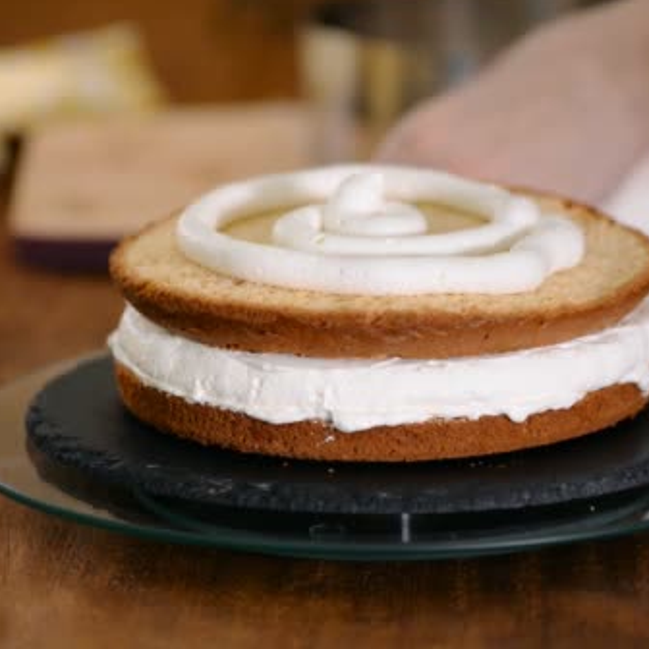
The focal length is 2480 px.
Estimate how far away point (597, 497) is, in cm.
83.0
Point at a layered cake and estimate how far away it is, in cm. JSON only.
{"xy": [385, 317], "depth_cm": 83.6}
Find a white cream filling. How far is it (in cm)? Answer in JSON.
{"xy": [398, 379], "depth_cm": 84.7}
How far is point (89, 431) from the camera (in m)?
0.887
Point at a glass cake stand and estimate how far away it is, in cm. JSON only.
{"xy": [408, 534], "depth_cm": 79.9}
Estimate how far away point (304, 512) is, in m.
0.815
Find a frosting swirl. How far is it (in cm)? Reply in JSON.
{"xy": [381, 234], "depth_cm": 89.4}
